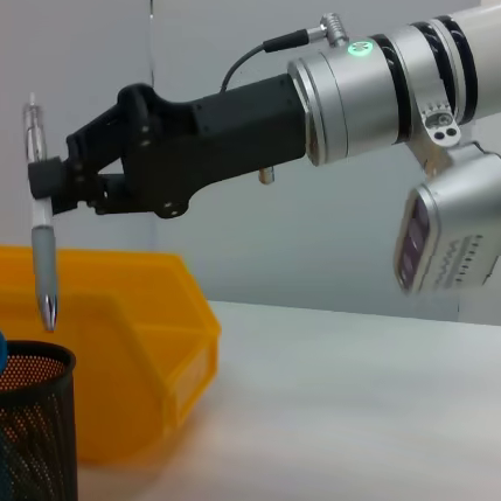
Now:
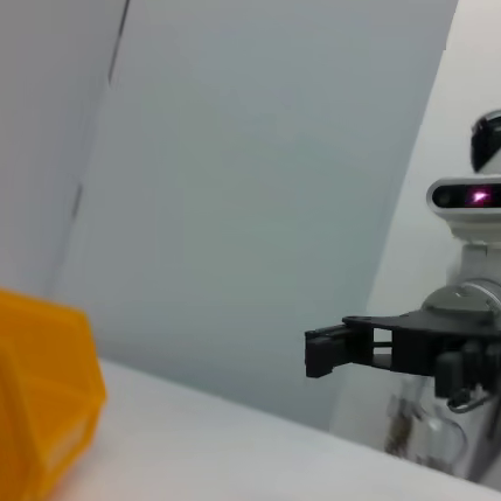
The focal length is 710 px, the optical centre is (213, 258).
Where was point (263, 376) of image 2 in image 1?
[378, 282]
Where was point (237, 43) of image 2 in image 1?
out of view
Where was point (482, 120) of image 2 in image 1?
out of view
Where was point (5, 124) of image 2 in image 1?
[68, 97]
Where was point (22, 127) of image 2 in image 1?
[85, 96]
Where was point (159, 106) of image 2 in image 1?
[211, 41]
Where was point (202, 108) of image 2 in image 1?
[254, 29]
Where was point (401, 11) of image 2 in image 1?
out of view
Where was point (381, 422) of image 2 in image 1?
out of view
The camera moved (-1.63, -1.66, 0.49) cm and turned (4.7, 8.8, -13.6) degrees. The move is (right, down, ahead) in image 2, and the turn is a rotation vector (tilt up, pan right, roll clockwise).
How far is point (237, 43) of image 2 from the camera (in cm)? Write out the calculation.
In image 1: out of view, so can't triangulate
Depth ≈ 88.5 cm
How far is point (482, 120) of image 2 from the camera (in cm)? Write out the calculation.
In image 1: out of view, so can't triangulate
Depth ≈ 204.9 cm
